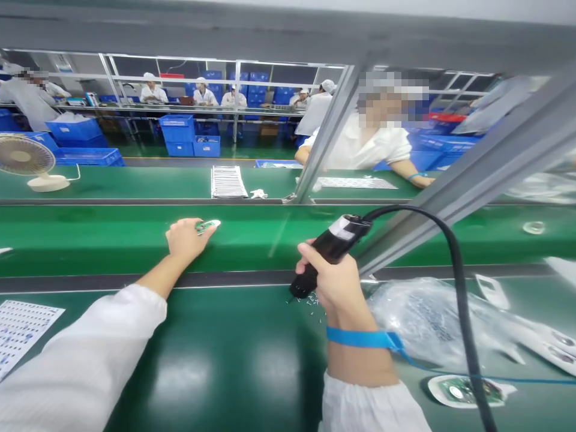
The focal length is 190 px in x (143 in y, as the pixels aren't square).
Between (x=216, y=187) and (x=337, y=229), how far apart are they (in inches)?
21.02

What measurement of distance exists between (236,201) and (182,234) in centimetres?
28.7

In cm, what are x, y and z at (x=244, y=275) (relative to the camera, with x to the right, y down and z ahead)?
(-8.9, 16.5, 37.9)

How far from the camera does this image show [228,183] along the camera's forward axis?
0.696m

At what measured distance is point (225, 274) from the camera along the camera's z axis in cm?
37.6

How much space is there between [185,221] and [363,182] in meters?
0.835

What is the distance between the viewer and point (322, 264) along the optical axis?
28.1 cm

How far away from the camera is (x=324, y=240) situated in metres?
0.294

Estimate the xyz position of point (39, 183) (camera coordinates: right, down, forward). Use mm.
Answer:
(-872, -158, 447)

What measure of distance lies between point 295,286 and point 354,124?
3.270 ft

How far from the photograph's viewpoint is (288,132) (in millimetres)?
4712

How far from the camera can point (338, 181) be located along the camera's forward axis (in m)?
0.934

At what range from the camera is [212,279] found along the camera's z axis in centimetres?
34.7

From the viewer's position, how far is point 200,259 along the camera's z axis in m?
0.425

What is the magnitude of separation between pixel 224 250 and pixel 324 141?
1.499 ft

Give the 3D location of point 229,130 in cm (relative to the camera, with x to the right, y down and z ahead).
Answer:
(-142.5, -280.8, 434.5)

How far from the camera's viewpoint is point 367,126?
994 mm
